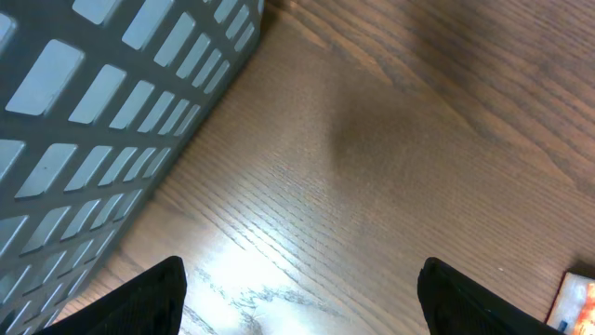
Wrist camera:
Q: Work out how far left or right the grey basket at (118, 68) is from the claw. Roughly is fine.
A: Something like 7 cm left.
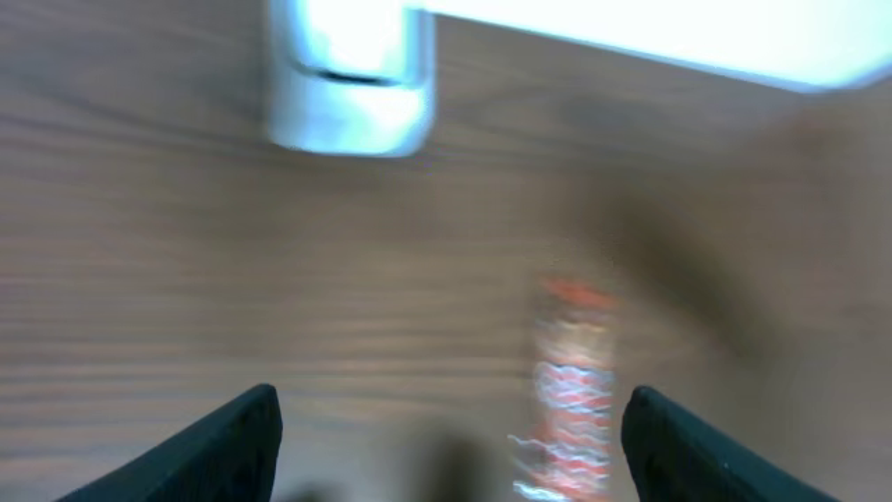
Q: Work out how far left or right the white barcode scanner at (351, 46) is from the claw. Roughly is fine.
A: Something like 6 cm left.
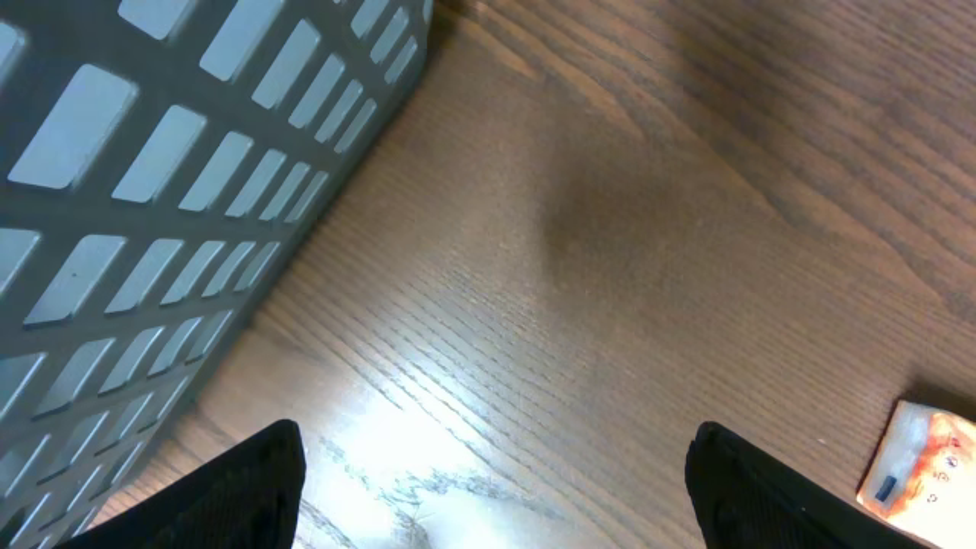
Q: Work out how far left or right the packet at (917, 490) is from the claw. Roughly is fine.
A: Something like 19 cm right.
